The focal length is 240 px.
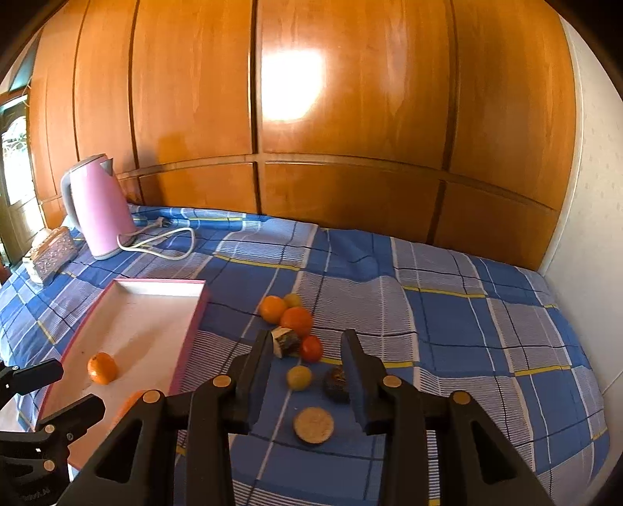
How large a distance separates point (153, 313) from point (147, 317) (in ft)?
0.037

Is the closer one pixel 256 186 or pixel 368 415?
pixel 368 415

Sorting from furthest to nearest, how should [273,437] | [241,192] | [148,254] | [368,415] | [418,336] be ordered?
[241,192] → [148,254] → [418,336] → [273,437] → [368,415]

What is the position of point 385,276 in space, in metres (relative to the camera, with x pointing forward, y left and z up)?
(0.355, -0.121, -0.008)

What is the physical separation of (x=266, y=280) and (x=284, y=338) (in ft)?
0.468

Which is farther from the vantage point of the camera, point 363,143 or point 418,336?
point 363,143

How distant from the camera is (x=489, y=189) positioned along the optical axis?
0.377 m

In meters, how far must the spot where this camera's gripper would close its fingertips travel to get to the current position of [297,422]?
0.104

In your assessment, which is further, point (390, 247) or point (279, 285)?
point (390, 247)

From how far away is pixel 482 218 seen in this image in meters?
0.416

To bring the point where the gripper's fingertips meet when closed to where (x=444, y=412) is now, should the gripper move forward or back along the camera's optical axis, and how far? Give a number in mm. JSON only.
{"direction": "back", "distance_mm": 67}

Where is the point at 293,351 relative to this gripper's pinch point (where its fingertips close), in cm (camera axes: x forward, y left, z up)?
(13.7, 1.6, -5.6)

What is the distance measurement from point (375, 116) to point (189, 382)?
50.5 centimetres

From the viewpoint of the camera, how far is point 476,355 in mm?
248

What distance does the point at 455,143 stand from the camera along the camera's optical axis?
350 millimetres

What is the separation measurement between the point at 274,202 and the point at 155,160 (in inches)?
13.89

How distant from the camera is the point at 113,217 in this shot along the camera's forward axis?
0.408 m

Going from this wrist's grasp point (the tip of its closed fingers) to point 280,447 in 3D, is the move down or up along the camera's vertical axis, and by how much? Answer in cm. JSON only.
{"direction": "down", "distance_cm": 12.4}

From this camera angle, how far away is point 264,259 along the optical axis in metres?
0.415

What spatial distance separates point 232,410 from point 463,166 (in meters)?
0.524

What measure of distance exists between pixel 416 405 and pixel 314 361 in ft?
0.660

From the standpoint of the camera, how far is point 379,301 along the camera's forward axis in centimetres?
33.2

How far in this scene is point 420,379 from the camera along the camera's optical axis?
0.217 meters

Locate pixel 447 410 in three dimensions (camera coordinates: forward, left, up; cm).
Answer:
(6.3, -4.9, -4.9)

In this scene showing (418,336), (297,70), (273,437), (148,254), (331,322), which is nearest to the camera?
(273,437)

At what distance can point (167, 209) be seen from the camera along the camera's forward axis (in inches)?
21.42

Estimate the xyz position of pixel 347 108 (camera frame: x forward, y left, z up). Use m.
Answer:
(0.364, -0.076, 0.303)
